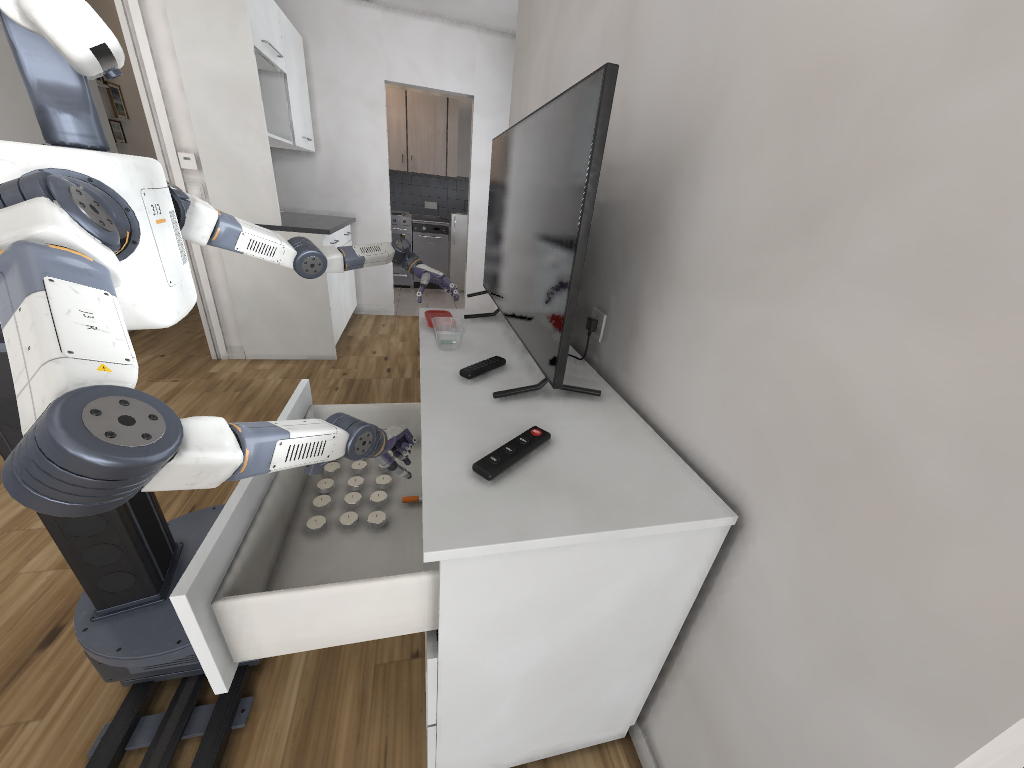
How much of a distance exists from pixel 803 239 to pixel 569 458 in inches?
19.56

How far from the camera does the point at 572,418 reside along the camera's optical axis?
855 millimetres

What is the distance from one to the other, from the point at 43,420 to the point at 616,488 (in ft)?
2.243

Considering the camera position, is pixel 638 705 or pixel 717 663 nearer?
pixel 717 663

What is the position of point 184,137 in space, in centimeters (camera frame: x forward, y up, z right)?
(208.9, 137.4, -182.6)

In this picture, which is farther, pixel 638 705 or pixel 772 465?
pixel 638 705

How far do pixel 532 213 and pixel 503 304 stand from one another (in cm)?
41.8

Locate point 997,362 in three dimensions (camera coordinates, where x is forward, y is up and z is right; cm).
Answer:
(35.3, 2.0, 45.7)

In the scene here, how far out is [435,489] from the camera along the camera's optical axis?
0.608 meters

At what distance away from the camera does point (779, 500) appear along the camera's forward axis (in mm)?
568

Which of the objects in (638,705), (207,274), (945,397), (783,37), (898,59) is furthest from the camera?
(207,274)

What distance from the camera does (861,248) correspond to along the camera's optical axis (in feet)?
1.508

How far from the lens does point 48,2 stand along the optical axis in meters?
0.492

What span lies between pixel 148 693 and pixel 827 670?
143.2 centimetres

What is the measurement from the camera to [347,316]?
129.10 inches

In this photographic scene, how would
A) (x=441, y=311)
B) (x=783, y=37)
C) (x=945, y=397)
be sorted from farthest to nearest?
(x=441, y=311)
(x=783, y=37)
(x=945, y=397)

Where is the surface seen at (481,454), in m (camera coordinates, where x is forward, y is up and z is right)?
(0.702, -0.132, -0.057)

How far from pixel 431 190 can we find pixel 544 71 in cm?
390.7

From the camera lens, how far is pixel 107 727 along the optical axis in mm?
874

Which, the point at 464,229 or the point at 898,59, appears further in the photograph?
the point at 464,229

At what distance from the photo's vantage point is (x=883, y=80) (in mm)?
436

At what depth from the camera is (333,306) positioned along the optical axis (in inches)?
108.02

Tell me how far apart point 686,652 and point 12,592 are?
6.230 ft
